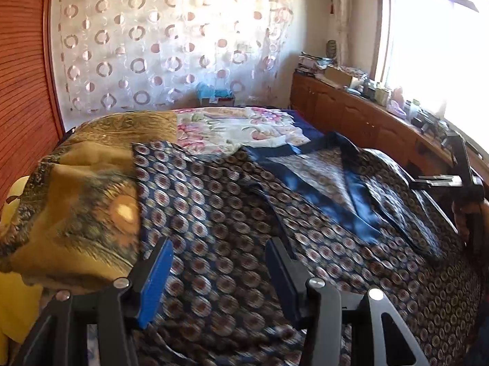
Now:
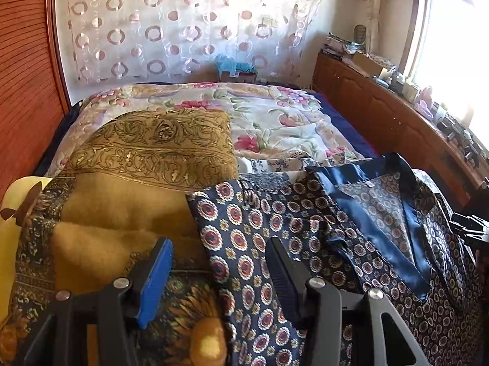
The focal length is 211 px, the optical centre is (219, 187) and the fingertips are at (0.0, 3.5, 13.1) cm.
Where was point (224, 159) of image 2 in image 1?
[163, 135]
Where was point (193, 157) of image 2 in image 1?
[143, 134]
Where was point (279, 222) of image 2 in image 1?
[199, 181]
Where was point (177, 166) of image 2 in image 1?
[133, 139]
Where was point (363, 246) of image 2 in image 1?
[289, 195]
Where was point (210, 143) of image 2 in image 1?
[156, 126]
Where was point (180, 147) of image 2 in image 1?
[136, 129]
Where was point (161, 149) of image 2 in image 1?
[125, 131]
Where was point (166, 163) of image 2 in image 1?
[127, 138]
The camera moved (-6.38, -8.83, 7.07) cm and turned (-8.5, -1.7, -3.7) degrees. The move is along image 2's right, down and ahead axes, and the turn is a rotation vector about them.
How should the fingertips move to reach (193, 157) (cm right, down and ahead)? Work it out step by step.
Match in image 1: (143, 134)
Lens distortion: too large to triangulate
Depth ≈ 17.9 cm
Right of the camera = (x − centre x) × depth ÷ focal length = (193 − 219) × 17.9 ÷ 211 = -2.2 cm
Down from the camera = (y − centre y) × depth ÷ focal length = (157 − 187) × 17.9 ÷ 211 = -2.5 cm
From the fingertips = (right, down, depth) − fingertips = (-2.2, -2.5, 17.9) − (0.0, 3.5, 13.1) = (-2.2, -6.0, 4.8) cm
If I closed now, would that point be between the fingertips? no
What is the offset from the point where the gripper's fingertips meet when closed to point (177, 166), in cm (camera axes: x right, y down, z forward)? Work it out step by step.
Match in image 1: (133, 139)
Lens distortion: too large to triangulate
Depth ≈ 17.1 cm
Right of the camera = (x − centre x) × depth ÷ focal length = (177 − 219) × 17.1 ÷ 211 = -3.4 cm
Down from the camera = (y − centre y) × depth ÷ focal length = (166 − 187) × 17.1 ÷ 211 = -1.7 cm
From the fingertips = (right, down, depth) − fingertips = (-3.4, -1.7, 17.1) − (0.0, 3.5, 13.1) = (-3.4, -5.2, 4.0) cm
If I closed now, would that point be between the fingertips? no
